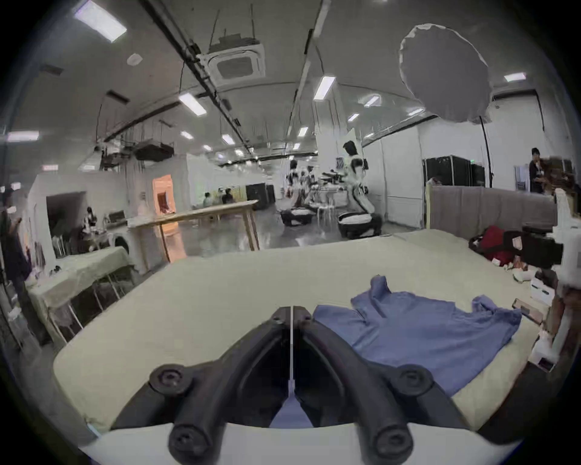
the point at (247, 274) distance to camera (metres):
0.79
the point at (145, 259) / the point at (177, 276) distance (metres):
1.72
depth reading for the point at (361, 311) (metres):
0.43
